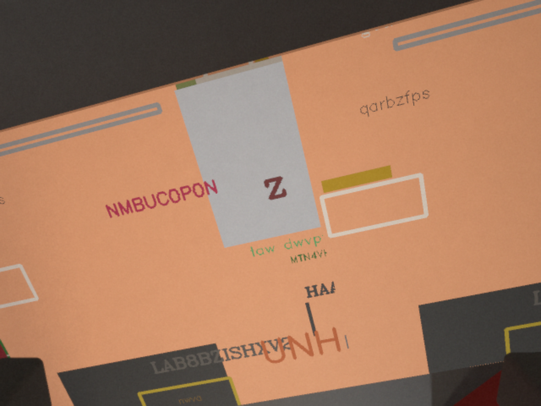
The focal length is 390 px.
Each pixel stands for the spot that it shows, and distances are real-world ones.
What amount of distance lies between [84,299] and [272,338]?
0.285 ft

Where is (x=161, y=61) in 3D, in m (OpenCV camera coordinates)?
(-0.051, -0.067, 0.186)

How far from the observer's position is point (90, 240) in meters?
0.168

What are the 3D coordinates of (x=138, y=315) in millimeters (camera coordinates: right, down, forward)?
(-60, 51, 179)

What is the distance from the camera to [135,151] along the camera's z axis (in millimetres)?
155

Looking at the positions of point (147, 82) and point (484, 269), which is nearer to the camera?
point (484, 269)

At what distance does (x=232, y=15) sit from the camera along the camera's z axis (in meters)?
0.178

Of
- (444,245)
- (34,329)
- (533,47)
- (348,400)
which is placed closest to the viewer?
(533,47)

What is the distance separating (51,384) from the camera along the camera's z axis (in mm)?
195

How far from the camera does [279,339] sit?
0.592 ft

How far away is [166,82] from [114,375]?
0.473 ft

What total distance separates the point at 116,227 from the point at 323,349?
0.107 m

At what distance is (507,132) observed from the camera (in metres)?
0.146

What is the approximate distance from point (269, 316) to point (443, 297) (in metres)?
0.076

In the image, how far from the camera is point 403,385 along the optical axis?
0.240 metres

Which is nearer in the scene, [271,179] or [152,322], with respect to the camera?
[271,179]

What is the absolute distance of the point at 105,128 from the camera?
152 mm
